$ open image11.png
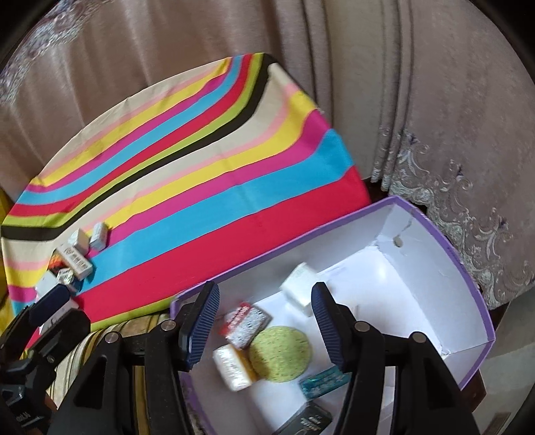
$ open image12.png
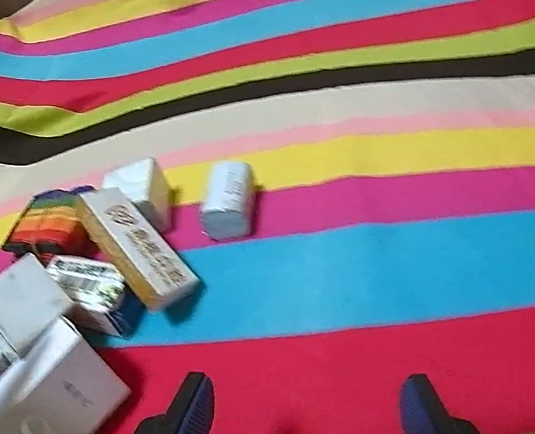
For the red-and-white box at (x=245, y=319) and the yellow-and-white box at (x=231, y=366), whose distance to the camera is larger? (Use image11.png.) The red-and-white box
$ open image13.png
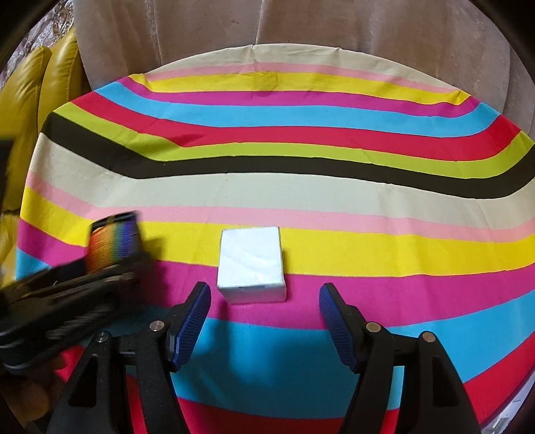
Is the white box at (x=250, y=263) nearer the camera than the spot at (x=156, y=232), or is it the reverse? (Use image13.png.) The white box at (x=250, y=263)
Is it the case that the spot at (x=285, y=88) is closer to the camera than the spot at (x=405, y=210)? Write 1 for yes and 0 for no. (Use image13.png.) 0
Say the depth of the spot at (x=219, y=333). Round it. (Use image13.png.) Approx. 0.13 metres
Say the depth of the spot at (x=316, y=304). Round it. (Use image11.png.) Approx. 0.10 metres
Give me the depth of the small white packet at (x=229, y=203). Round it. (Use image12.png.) Approx. 0.23 metres
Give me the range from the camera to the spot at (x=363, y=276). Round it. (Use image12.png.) Approx. 0.21 metres
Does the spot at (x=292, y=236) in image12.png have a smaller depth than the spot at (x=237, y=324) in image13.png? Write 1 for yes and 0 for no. 0
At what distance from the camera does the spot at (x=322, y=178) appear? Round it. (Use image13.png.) Approx. 0.23 metres
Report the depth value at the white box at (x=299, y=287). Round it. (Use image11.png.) Approx. 0.23 metres
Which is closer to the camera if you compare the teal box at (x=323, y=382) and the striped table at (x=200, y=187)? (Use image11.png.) The teal box
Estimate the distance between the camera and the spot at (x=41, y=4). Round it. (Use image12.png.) Approx. 0.52 metres
